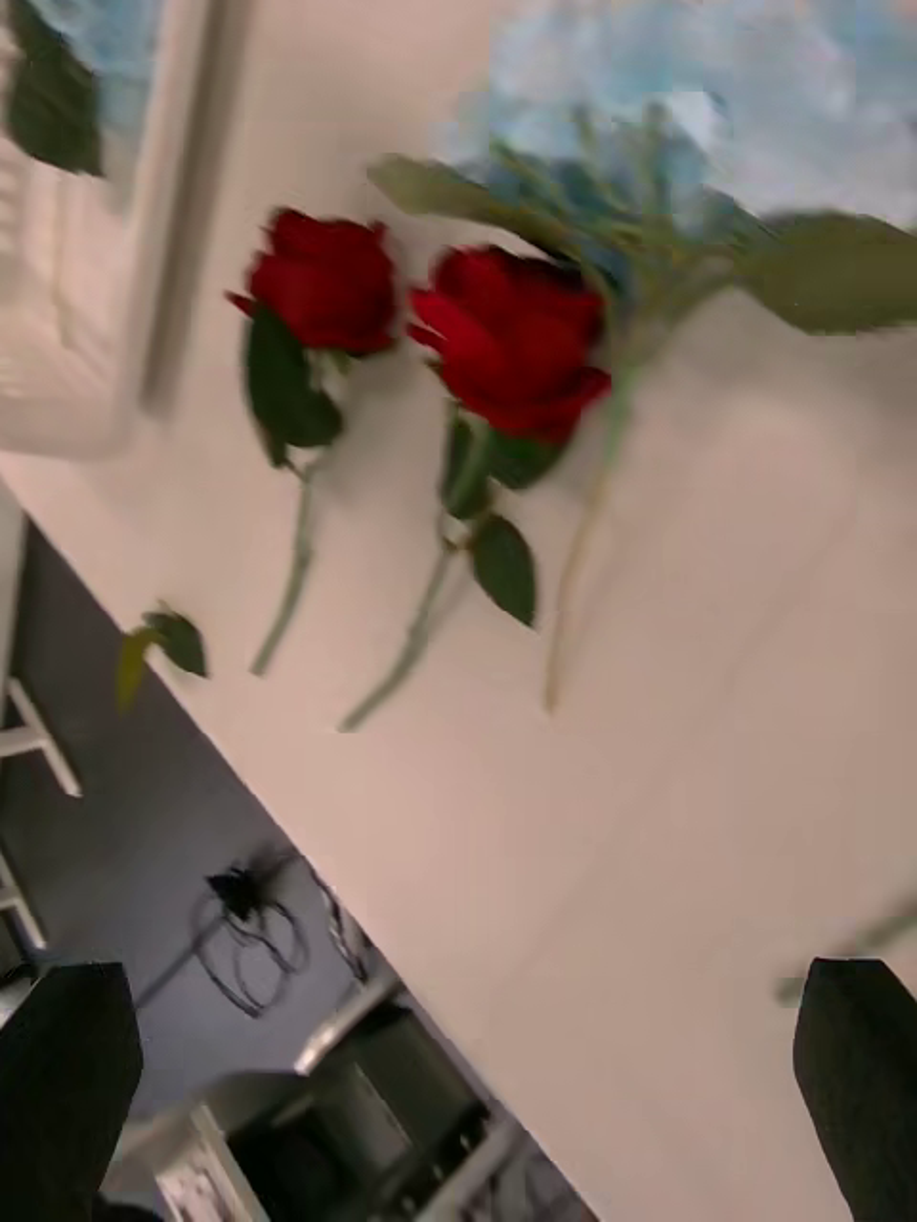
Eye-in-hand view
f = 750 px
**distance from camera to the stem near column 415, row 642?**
Estimated at 43.2cm.

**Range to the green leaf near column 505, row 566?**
Close to 37.3cm.

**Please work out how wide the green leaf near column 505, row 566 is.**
The green leaf near column 505, row 566: about 3.0cm.

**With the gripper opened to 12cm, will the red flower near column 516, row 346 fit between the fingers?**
Yep

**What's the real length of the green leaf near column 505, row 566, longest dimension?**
Best guess, 4.5cm.

